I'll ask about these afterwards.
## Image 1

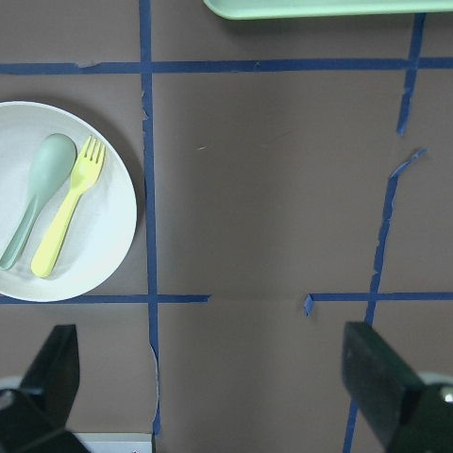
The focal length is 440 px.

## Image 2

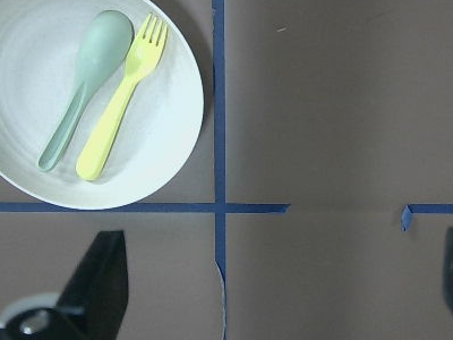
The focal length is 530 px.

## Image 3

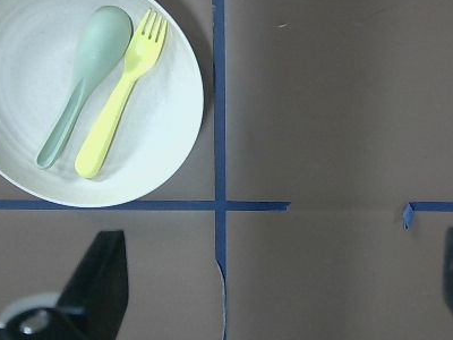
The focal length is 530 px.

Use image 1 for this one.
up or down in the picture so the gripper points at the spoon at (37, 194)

Up.

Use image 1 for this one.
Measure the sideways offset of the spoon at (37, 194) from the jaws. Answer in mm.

Left: 151 mm.

